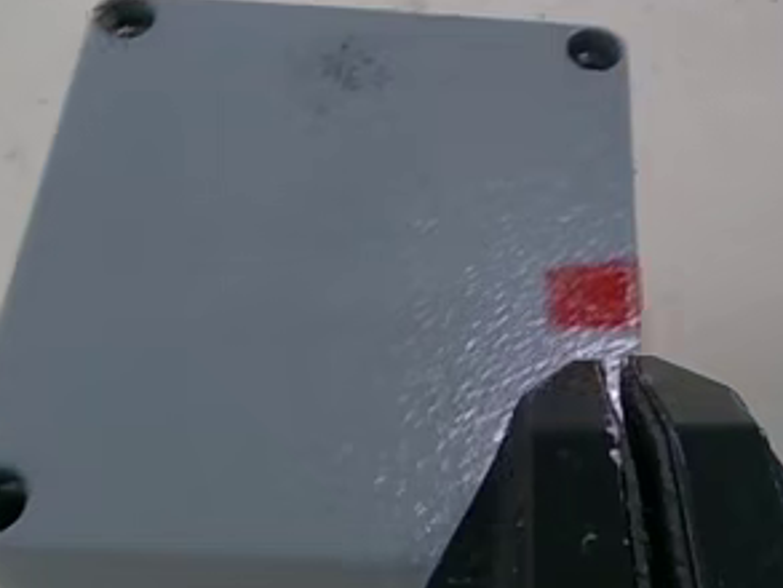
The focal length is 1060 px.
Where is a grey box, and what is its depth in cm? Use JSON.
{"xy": [327, 228], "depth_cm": 11.9}
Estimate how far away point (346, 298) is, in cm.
11.5
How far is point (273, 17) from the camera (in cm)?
13.7
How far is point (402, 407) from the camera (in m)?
0.109
